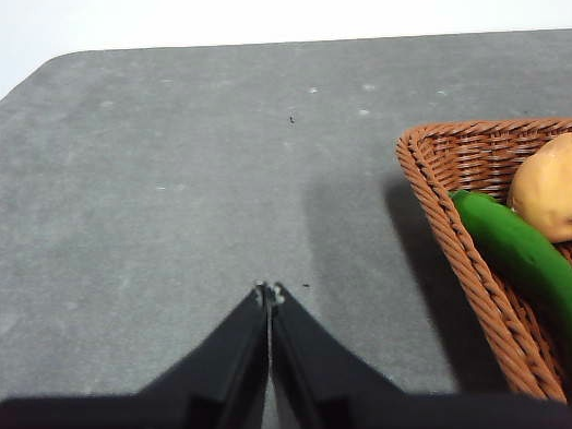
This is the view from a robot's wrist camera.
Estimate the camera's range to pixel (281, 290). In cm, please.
12.9 centimetres

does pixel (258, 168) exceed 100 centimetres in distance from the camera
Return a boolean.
False

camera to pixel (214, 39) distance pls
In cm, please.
73.7 centimetres

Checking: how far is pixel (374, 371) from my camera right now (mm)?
87 millimetres

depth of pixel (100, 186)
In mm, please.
415 millimetres

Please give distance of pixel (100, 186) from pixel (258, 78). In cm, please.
28.1 centimetres

